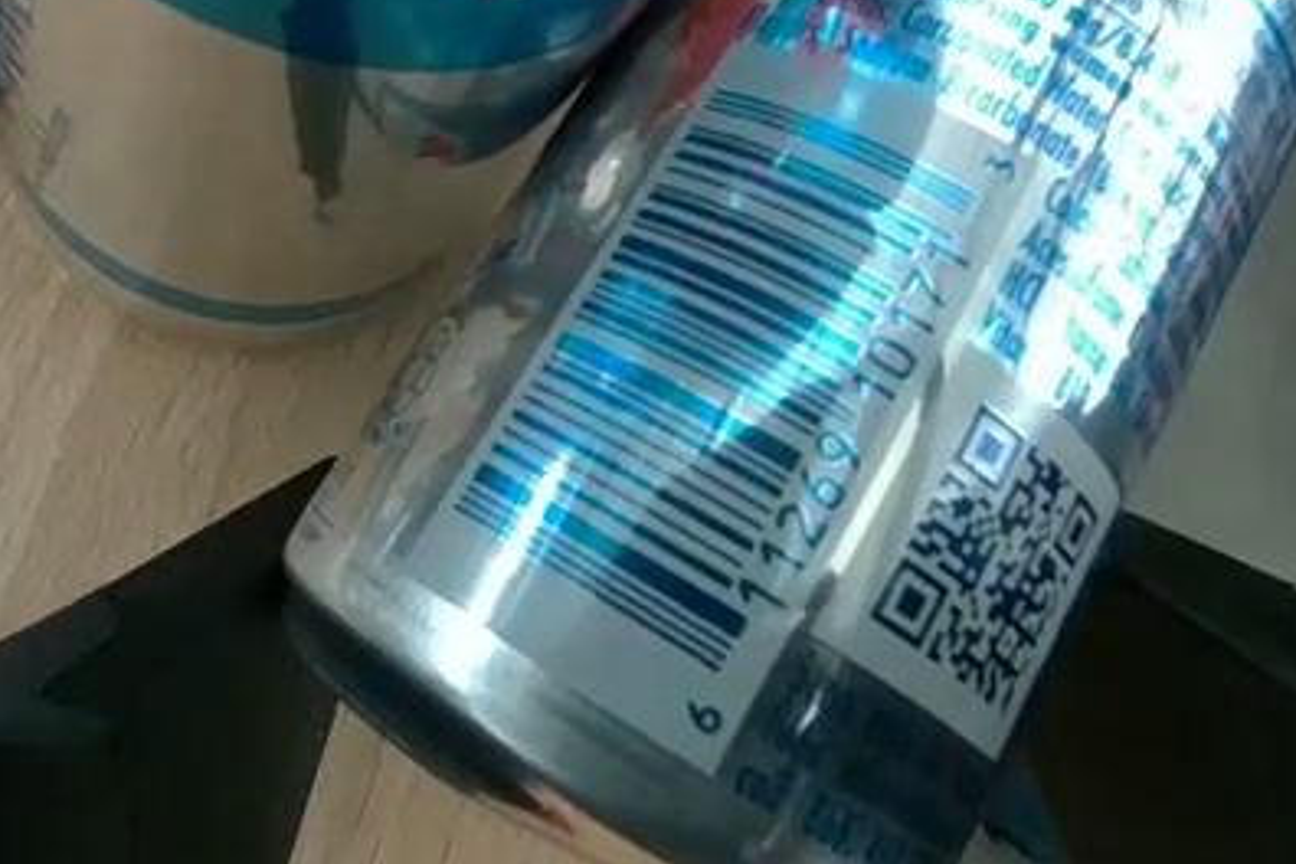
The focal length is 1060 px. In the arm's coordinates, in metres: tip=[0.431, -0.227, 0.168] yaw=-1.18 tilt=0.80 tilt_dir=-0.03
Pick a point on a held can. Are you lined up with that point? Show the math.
Held can: at (806, 338)
Where the gripper would land if lowered vertically: (650, 499)
Gap right in the picture ~ -0.011 m, ignoring height (the point only appears right of the landing spot because of the viewpoint)
Gap up in the picture ~ 0.001 m
Picture right, in the arm's axes = (cos(yaw), sin(yaw)) = (cos(-1.18), sin(-1.18)) = (0.381, -0.925)
Picture up, in the arm's axes = (-sin(yaw), cos(yaw)) = (0.925, 0.381)
Move = gap right * picture right + gap up * picture up = -0.011 * (0.381, -0.925) + 0.001 * (0.925, 0.381) = (-0.003, 0.011) m
Goal = tip + move = (0.431, -0.227) + (-0.003, 0.011) = (0.428, -0.216) m
Distance to move = sqrt((-0.003)**2 + 0.011**2) = 0.011 m
Lined up (within 0.02 m)? 0.011 < 0.02, so yes
